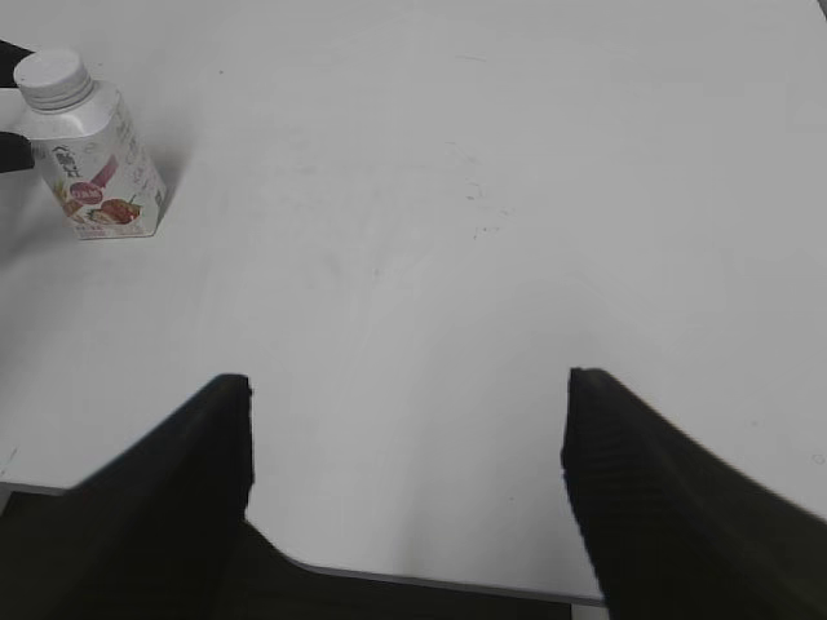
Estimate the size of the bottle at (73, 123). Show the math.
Real size ≈ 12.4 cm
Endpoints: (38, 51), (130, 236)
Size in pixels = √((130 − 38)² + (236 − 51)²) = 207 px
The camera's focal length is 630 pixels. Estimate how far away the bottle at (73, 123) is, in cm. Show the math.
Distance = focal length × real size ÷ size in pixels = 630 × 12.4 ÷ 207 = 37.7 cm
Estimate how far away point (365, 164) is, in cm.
47.7
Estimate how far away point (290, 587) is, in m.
0.303
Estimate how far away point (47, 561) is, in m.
0.065
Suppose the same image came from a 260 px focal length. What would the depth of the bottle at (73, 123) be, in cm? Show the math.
Distance = focal length × real size ÷ size in pixels = 260 × 12.4 ÷ 207 = 15.6 cm
